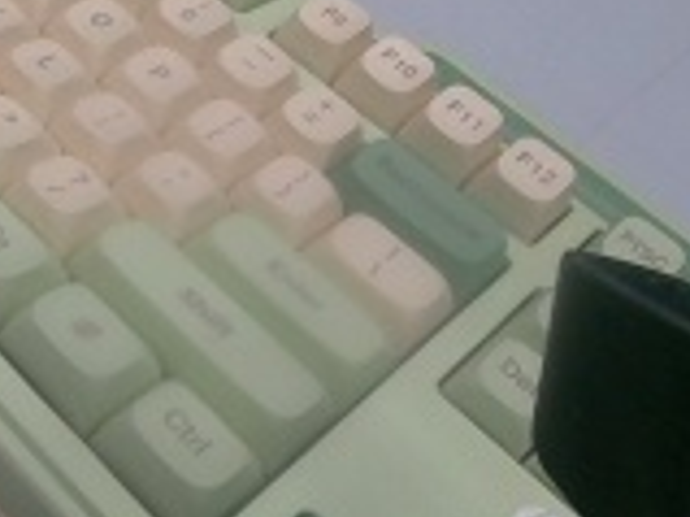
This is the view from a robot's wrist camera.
[INFO] distance from camera to the spot at pixel (154,132) (mm): 185
[INFO] distance from camera to the spot at pixel (449,445) (mm): 167
[INFO] true distance the spot at pixel (453,388) to the spot at pixel (206,145) (mm): 66
[INFO] depth of the spot at pixel (206,145) (mm): 186
[INFO] distance from the spot at pixel (154,132) to the spot at pixel (292,397) (mm): 64
[INFO] the spot at pixel (2,41) vs the spot at pixel (292,397) nearer: spot at pixel (292,397)
[INFO] distance between the spot at pixel (2,41) and the spot at pixel (449,445) (mm): 117
